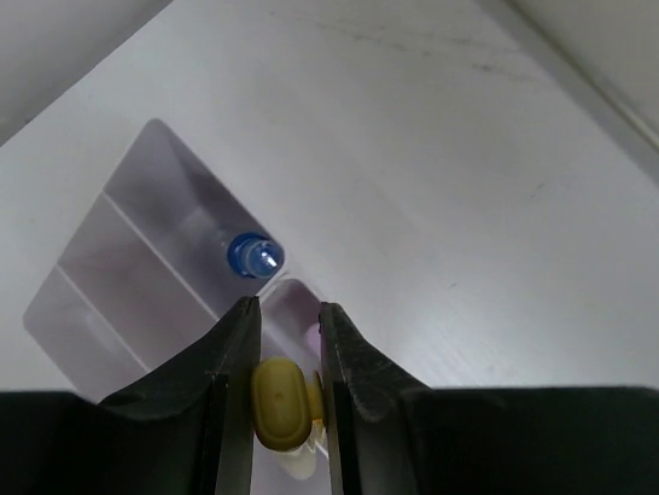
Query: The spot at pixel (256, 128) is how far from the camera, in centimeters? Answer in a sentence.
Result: I'd say 35.3 cm.
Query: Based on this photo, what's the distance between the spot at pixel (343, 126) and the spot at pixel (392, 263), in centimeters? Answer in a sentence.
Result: It comes to 10.8 cm.
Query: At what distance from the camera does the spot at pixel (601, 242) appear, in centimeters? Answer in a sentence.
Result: I'd estimate 34.2 cm.
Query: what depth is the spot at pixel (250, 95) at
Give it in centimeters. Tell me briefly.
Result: 35.6 cm, roughly.
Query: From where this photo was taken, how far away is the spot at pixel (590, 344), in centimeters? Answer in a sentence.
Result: That's 33.3 cm.
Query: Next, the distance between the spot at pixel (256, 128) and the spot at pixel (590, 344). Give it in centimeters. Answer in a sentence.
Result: The distance is about 28.5 cm.
